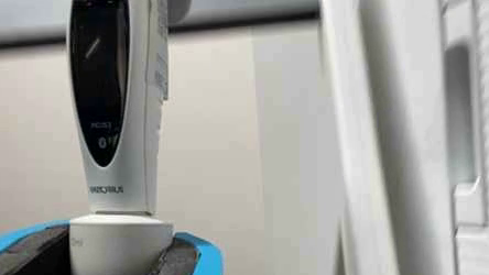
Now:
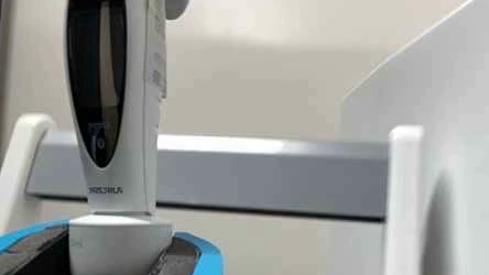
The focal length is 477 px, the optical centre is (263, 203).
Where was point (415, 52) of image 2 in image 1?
out of view
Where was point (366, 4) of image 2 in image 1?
out of view
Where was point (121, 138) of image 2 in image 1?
moved
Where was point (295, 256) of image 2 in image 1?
[225, 179]
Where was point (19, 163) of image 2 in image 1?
out of view
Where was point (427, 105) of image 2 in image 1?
out of view
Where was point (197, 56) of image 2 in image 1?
out of view
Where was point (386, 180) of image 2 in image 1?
out of view
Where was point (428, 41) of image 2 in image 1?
out of view
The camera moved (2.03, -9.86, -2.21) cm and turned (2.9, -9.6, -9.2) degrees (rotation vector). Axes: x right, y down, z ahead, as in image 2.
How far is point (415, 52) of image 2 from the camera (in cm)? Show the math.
In image 1: out of view, so can't triangulate
Depth ≈ 37.5 cm
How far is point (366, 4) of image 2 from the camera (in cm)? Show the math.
In image 1: out of view, so can't triangulate
Depth ≈ 91.4 cm
